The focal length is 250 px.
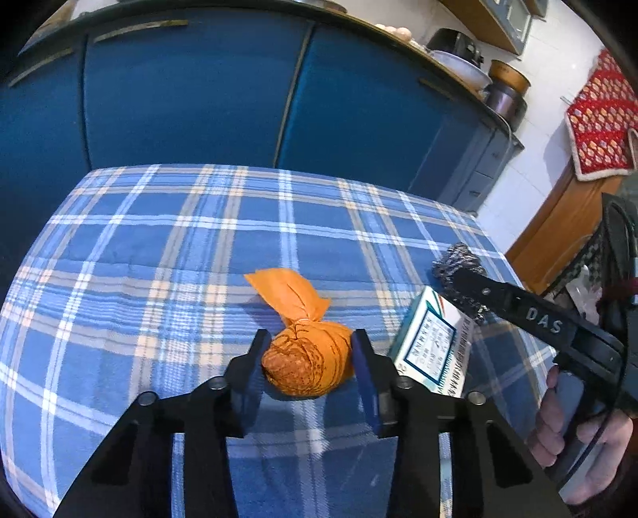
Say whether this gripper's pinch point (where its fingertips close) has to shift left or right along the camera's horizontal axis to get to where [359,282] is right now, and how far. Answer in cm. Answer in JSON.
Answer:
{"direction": "right", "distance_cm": 3.4}

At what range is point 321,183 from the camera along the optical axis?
25.9 centimetres

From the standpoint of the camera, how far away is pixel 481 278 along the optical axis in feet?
0.453

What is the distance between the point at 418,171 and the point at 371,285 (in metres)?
0.672

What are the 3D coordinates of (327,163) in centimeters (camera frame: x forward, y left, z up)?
(52.7, -3.3, 25.2)

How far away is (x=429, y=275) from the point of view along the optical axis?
0.202 meters

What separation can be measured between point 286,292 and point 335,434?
0.253ft

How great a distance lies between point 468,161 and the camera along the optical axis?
0.753 metres

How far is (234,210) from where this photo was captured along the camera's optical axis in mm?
195

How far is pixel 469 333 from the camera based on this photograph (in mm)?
143

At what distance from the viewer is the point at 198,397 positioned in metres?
0.067

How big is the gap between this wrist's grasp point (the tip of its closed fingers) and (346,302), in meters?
0.040

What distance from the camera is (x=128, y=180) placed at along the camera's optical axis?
19.1 centimetres

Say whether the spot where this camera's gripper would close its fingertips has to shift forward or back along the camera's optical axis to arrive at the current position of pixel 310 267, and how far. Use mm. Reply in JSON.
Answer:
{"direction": "forward", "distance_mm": 42}

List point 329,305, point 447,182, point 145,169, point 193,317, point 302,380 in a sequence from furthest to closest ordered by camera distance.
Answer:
point 447,182
point 145,169
point 329,305
point 193,317
point 302,380

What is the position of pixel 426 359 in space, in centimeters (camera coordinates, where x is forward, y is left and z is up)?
(12.1, -6.3, -4.8)

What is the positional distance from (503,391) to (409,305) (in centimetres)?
11.4

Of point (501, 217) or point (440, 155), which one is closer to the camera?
point (440, 155)

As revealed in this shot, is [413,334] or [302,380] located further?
[413,334]

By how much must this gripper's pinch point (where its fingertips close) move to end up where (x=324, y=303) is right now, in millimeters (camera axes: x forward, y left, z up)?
(15, -7, 16)

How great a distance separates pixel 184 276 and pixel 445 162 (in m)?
0.866

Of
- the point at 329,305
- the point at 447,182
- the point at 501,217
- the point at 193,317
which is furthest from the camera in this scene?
the point at 501,217

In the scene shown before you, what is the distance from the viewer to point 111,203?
6.50 inches

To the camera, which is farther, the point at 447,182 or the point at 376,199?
the point at 447,182

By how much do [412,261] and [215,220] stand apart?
6.74 inches

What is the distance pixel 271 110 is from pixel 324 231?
0.323 metres

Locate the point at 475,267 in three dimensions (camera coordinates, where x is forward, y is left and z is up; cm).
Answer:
(16.5, -12.8, 0.4)
